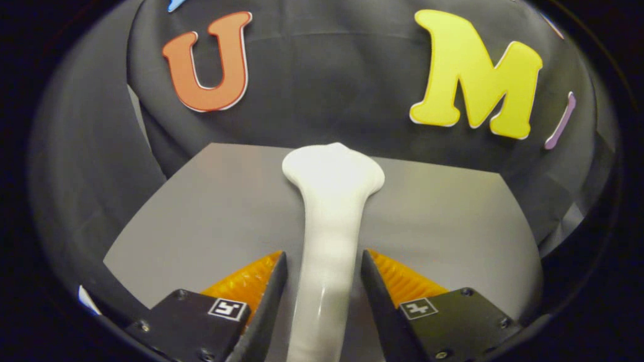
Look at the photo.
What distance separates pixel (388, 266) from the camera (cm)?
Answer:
11.4 centimetres.
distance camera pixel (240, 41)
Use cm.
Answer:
27.9 centimetres.
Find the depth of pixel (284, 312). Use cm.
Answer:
10.6 centimetres.
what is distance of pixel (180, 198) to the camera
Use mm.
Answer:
190 millimetres.
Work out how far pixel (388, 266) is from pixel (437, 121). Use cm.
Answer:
39.3 centimetres.
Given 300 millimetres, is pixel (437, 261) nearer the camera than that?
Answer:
Yep.
